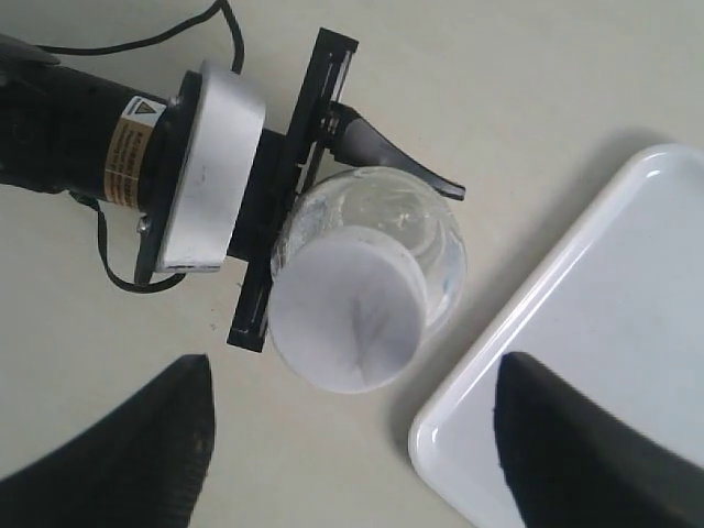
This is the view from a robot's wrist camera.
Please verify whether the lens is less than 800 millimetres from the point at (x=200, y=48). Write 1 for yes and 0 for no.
1
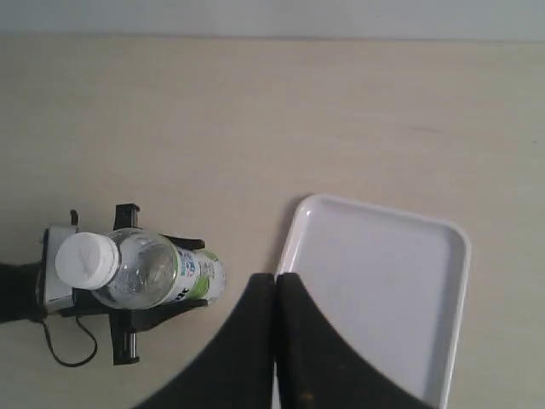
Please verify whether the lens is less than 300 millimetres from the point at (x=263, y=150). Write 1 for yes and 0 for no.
0
